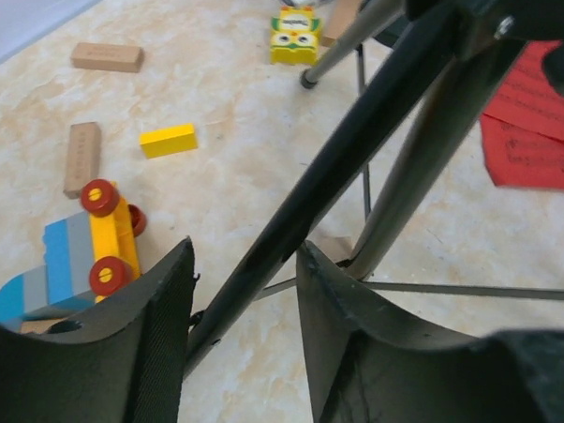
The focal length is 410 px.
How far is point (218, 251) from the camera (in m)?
0.334
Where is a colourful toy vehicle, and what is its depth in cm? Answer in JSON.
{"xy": [81, 260], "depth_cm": 29.3}
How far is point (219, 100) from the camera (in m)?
0.408
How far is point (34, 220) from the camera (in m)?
0.360
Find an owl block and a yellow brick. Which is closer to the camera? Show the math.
Owl block: pixel (294, 35), depth ≈ 41.7 cm
Yellow brick: pixel (168, 140), depth ≈ 36.4 cm
Depths: 36.4 < 41.7
Closer to the camera: yellow brick
